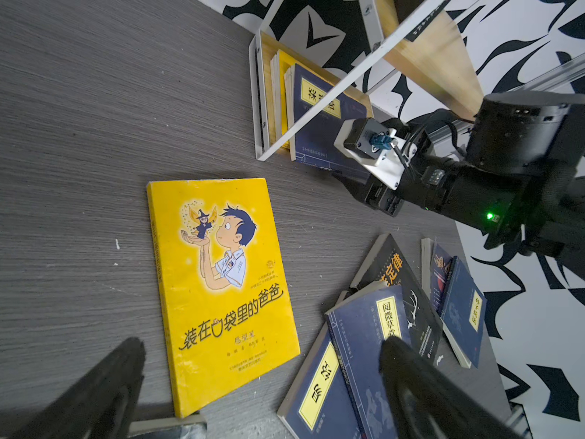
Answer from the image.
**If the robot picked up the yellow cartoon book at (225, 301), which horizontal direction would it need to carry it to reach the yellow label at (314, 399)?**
right

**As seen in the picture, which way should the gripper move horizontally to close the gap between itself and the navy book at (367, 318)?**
right

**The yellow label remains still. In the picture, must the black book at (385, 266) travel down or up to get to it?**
down

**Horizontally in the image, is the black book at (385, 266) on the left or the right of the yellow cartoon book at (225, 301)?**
right

